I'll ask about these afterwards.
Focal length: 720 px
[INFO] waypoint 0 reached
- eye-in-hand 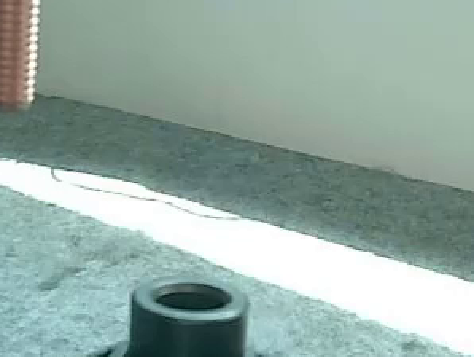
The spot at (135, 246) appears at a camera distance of 42.3cm.
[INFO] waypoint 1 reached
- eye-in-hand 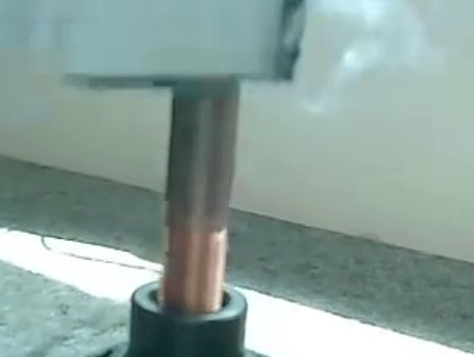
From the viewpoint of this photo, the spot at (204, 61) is 8.8cm away.
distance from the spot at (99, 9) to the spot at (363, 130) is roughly 45.0cm
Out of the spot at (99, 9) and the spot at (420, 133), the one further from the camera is the spot at (420, 133).
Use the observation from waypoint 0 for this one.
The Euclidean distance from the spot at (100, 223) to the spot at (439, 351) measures 21.9cm.
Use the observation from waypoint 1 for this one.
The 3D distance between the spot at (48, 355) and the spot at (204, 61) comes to 33.2cm.
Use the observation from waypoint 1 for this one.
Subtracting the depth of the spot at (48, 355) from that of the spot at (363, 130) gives 12.0cm.
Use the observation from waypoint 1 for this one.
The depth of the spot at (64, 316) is 42.4cm.
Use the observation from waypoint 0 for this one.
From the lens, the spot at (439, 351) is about 33.8cm away.
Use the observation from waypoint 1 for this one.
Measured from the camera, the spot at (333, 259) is 49.5cm away.
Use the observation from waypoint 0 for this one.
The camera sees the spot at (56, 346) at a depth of 34.0cm.
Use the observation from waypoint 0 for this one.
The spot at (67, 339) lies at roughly 34.4cm from the camera.
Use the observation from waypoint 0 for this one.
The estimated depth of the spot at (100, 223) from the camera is 44.8cm.
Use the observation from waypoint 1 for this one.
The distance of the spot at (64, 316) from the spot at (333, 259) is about 18.7cm.
